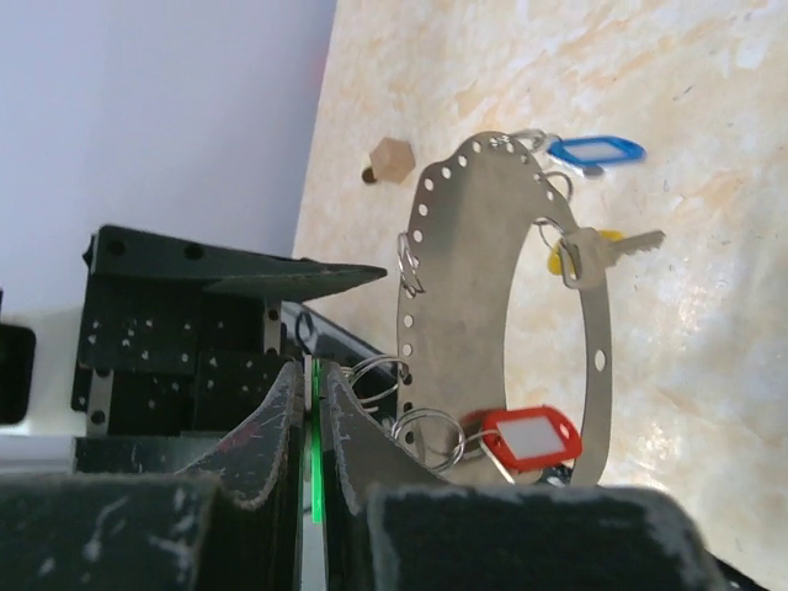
Operator: In this photo, which way should my eyes move to go from the small wooden block near (393, 163) to the blue tag near (600, 150), right or left?
Robot: right
Operator: If a robot sorting these two by position mixed up its rule and ordered them right-to-left instead of left-to-right, which comes first, the blue tag near (600, 150) or the small wooden block near (393, 163)?
Robot: the blue tag
Operator: Suppose the small wooden block near (393, 163) and the yellow-tagged key near (611, 234) were shifted, keeping their distances from the camera, so it looked straight through both. Which would be at the back, the yellow-tagged key near (611, 234) or the small wooden block near (393, 163)?
Robot: the small wooden block
Operator: If this photo were converted to a disparity image with closer points shown lighter, which would be lighter, the small wooden block near (393, 163) or the blue tag near (600, 150)?
Robot: the blue tag
Operator: To push the yellow-tagged key near (611, 234) off the farther of the photo's left and right edges, which side of it do I poke, right or left?
Robot: right
